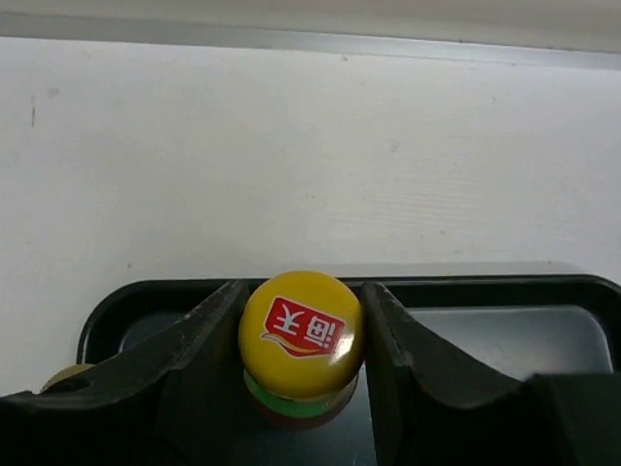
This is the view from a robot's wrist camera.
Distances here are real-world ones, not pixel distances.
Pixel (139, 30) and pixel (497, 199) are 29.5 cm apart.
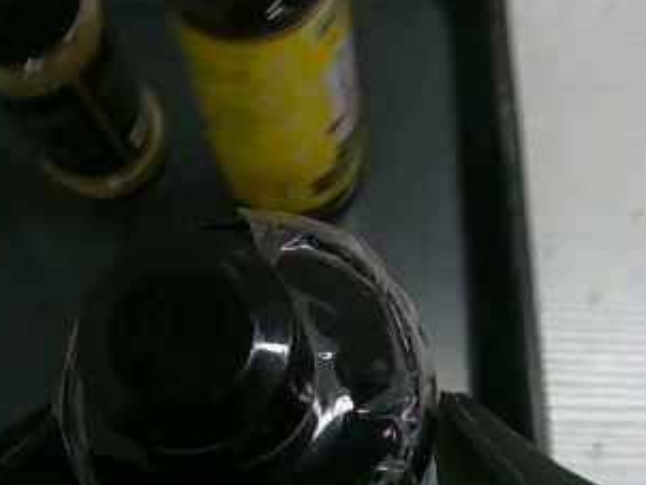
Pixel (45, 338) and pixel (165, 214) are 5.3 cm apart.
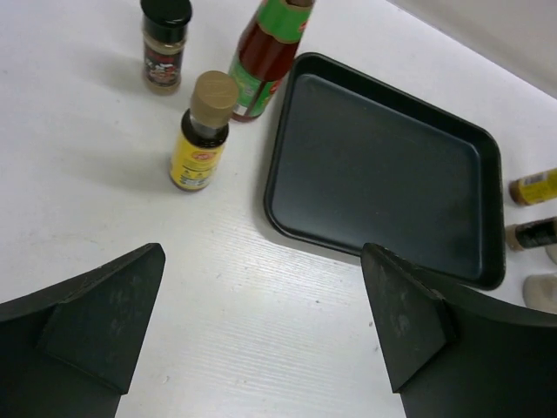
Pixel (238, 374) and pixel (386, 342) are 23.9 cm apart.
